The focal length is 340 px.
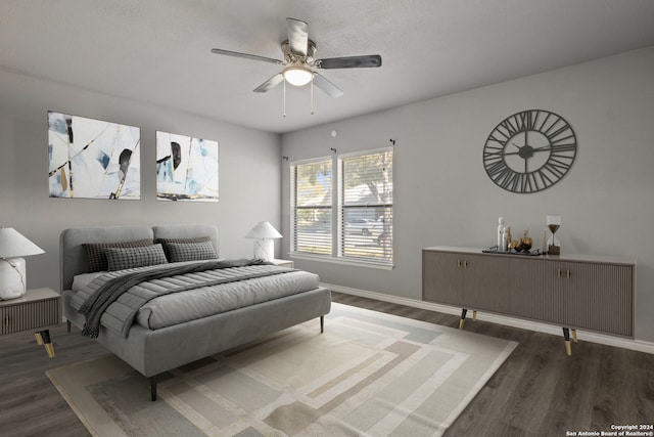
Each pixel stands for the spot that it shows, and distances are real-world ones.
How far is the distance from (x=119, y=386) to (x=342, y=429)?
1.64m

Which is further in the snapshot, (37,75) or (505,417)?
(37,75)

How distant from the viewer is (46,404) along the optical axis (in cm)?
218

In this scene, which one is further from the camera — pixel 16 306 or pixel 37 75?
pixel 37 75

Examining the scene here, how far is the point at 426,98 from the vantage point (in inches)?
172

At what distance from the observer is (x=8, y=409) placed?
2.11 metres

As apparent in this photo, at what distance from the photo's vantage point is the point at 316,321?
3.85m

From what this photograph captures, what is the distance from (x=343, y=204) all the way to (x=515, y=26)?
327 cm

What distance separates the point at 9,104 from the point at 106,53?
54.8 inches

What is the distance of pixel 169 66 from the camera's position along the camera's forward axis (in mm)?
3385

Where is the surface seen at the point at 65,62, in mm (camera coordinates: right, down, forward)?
(-2580, -1535, 3328)

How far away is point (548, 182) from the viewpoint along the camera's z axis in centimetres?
353

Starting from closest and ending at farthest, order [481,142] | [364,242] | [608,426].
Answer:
[608,426] → [481,142] → [364,242]

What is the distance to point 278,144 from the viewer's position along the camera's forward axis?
20.4 ft

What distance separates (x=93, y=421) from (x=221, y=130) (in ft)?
13.9

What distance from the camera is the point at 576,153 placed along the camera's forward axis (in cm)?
337

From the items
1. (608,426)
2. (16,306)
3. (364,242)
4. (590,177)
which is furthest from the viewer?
(364,242)

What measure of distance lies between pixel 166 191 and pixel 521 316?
4.57m

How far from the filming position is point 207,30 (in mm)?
2740

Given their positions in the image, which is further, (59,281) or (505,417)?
(59,281)

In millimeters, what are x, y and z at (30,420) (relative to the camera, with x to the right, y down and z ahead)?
(-1777, 1205, 2016)

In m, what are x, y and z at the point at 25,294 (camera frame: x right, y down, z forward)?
(-2.68, 0.67, 2.98)

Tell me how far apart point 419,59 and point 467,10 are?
0.79 metres
